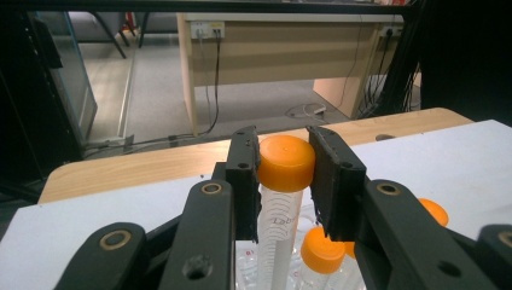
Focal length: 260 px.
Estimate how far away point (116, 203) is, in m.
0.299
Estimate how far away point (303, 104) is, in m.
2.184
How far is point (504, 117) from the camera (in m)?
1.023
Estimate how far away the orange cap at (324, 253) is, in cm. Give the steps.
Actual size: about 2.1 cm
Opposite edges: (305, 240), (339, 264)
Apparent size = sqrt((339 - 305)^2 + (264 - 240)^2) = 42 px
Depth = focal length * actual size / apparent size = 260 * 2.1 / 42 = 13.0 cm
